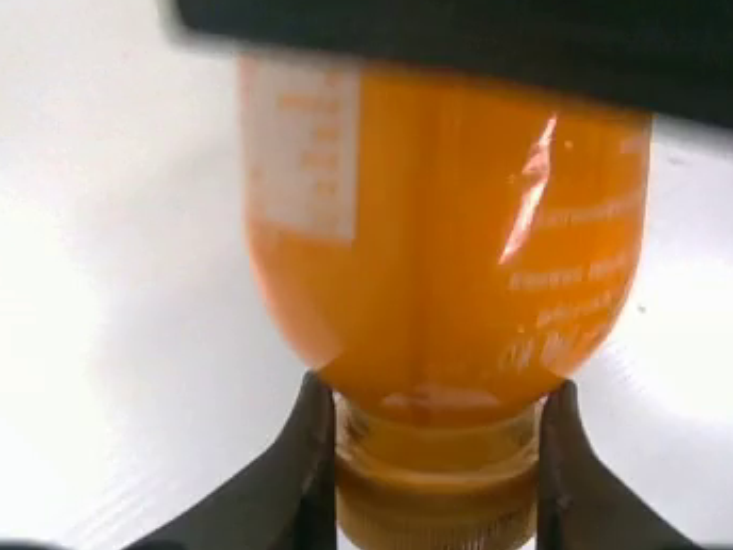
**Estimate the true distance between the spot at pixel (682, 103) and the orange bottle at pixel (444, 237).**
Approx. 1.8 inches

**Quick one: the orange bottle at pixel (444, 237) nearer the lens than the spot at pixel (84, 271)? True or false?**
True

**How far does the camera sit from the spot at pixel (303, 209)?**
Approx. 4.4 inches

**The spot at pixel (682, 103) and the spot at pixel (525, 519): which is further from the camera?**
The spot at pixel (525, 519)

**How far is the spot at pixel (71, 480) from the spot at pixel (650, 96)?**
Approx. 10.9 inches

